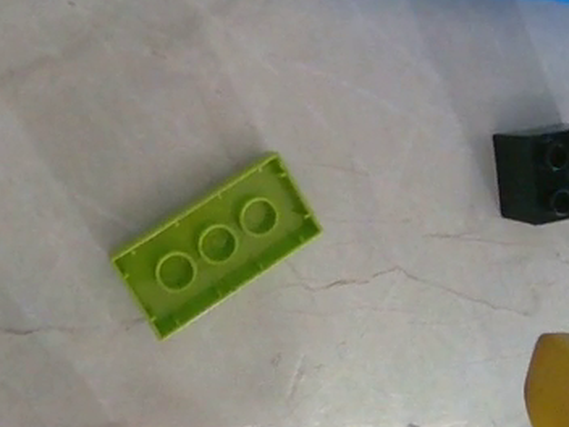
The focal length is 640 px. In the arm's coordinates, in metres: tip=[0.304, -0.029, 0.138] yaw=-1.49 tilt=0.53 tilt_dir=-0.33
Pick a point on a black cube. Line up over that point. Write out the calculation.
Black cube: pixel (552, 173)
Spot straight below the gripper: (134, 251)
Offset right in the picture ≈ 0.144 m
Offset up in the picture ≈ 0.022 m
Picture right, in the arm's axes = (cos(yaw), sin(yaw)) = (cos(-1.49), sin(-1.49)) = (0.081, -0.997)
Picture up, in the arm's axes = (-sin(yaw), cos(yaw)) = (0.997, 0.081)
Move = offset right * picture right + offset up * picture up = 0.144 * (0.081, -0.997) + 0.022 * (0.997, 0.081) = (0.034, -0.142) m
New position = tip + move = (0.304, -0.029) + (0.034, -0.142) = (0.338, -0.171) m
Distance to move = sqrt(0.034^2 + (-0.142)^2) = 0.146 m
Lined up already (within 0.02 m)? 0.146 >= 0.02, so no
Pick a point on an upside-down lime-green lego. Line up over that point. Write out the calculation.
Upside-down lime-green lego: pixel (217, 243)
Spot straight below the gripper: (134, 251)
Offset right in the picture ≈ 0.026 m
Offset up in the picture ≈ 0.002 m
Picture right, in the arm's axes = (cos(yaw), sin(yaw)) = (cos(-1.49), sin(-1.49)) = (0.081, -0.997)
Picture up, in the arm's axes = (-sin(yaw), cos(yaw)) = (0.997, 0.081)
Move = offset right * picture right + offset up * picture up = 0.026 * (0.081, -0.997) + 0.002 * (0.997, 0.081) = (0.004, -0.026) m
New position = tip + move = (0.304, -0.029) + (0.004, -0.026) = (0.308, -0.055) m
Distance to move = sqrt(0.004^2 + (-0.026)^2) = 0.026 m
Lined up already (within 0.02 m)? 0.026 >= 0.02, so no
